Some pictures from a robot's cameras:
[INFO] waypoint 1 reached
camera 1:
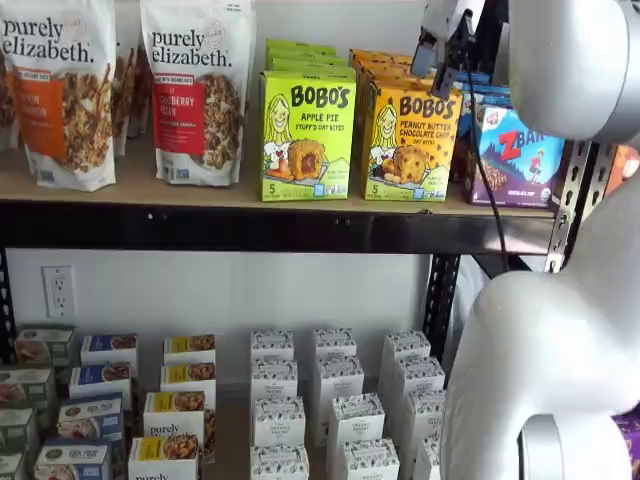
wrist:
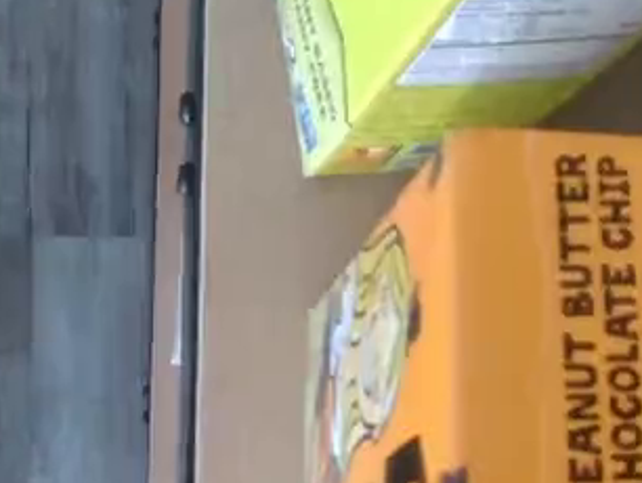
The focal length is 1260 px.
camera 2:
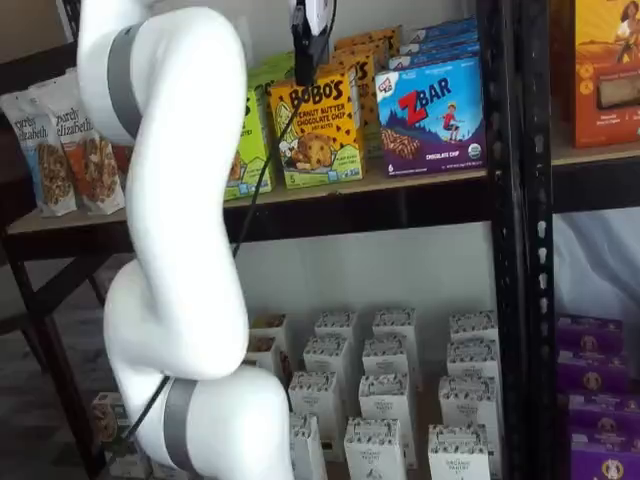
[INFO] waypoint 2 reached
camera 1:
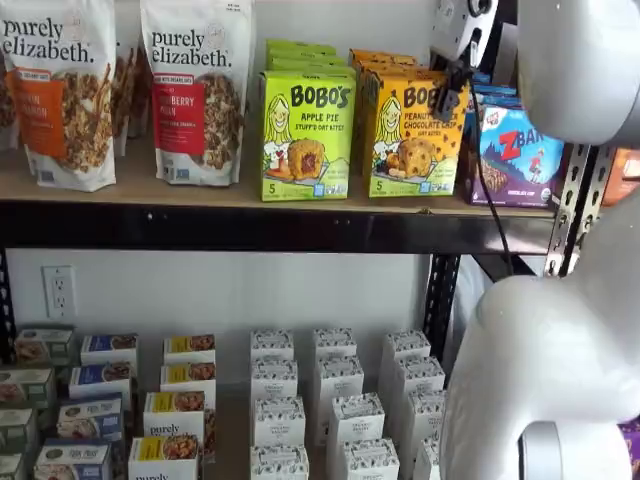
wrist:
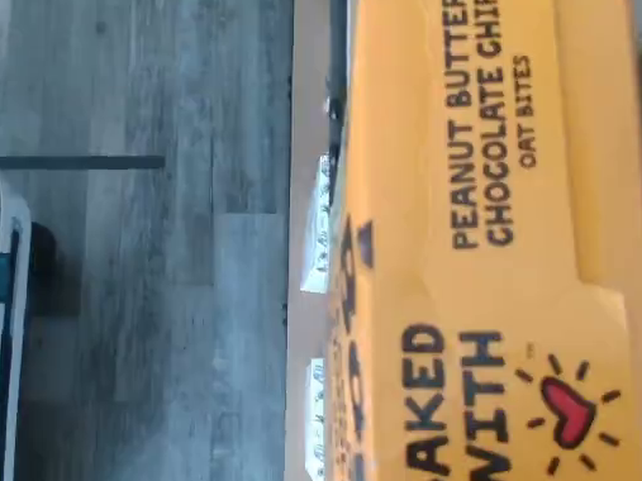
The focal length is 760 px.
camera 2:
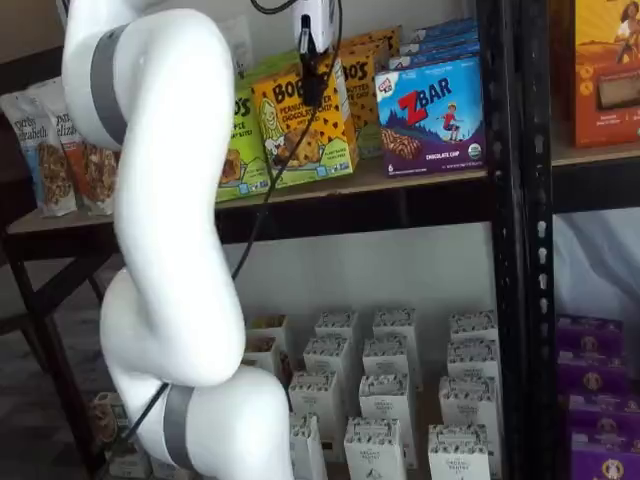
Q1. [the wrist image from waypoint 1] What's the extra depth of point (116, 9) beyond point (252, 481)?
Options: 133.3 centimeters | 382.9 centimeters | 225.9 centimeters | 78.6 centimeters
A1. 78.6 centimeters

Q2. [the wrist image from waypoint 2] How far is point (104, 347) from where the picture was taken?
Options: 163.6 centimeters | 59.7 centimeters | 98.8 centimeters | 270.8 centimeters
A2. 98.8 centimeters

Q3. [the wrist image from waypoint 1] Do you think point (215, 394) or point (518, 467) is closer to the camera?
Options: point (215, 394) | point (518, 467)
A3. point (518, 467)

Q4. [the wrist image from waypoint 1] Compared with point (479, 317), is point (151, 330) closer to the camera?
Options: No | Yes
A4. No

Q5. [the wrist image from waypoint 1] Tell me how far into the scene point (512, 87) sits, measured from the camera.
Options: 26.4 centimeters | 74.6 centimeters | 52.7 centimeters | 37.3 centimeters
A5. 26.4 centimeters

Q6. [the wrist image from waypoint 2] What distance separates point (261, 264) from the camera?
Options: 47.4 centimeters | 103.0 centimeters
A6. 103.0 centimeters

